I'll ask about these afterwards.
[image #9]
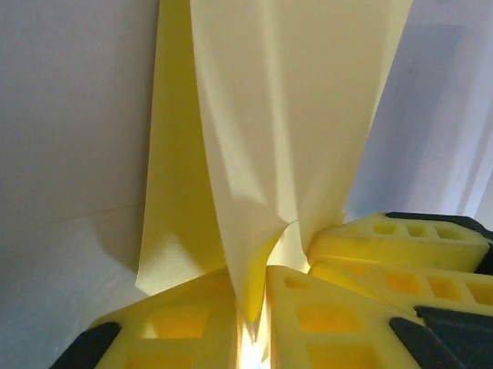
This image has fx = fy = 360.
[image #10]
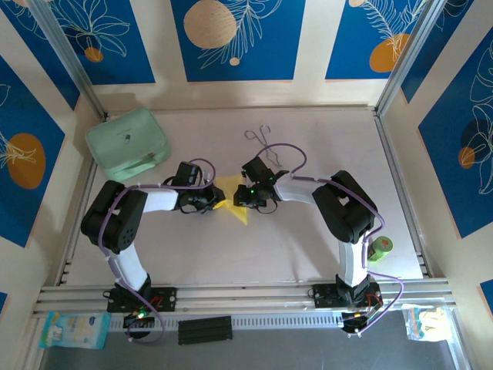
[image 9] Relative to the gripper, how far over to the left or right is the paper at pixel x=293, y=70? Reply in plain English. The arm's lateral step to align the jaws with the paper at pixel x=293, y=70 is 1.0 centimetres to the right.
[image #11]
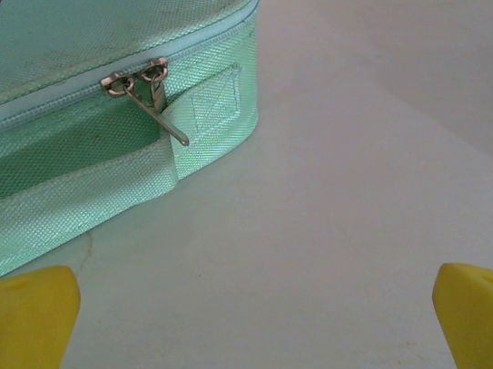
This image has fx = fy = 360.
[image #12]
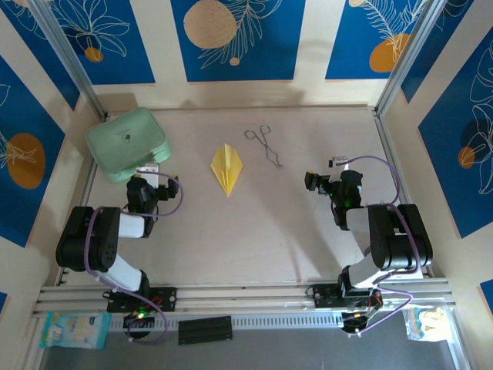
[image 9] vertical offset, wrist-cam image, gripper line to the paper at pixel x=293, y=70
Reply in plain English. In the gripper frame, the paper at pixel x=293, y=70's up/down displacement from the approach line is 5.0 centimetres up.
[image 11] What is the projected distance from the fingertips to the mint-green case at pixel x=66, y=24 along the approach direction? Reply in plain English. Only counting the approach direction, the mint-green case at pixel x=66, y=24 is forward of the fingertip plane by 10.5 centimetres.
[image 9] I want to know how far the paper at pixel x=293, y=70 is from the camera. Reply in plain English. Measured from the camera, the paper at pixel x=293, y=70 is 9.5 centimetres away.
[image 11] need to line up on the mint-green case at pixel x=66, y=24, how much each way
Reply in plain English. The alignment correction needed for the mint-green case at pixel x=66, y=24 in the gripper's frame is 8.7 centimetres to the left and 5.4 centimetres up.
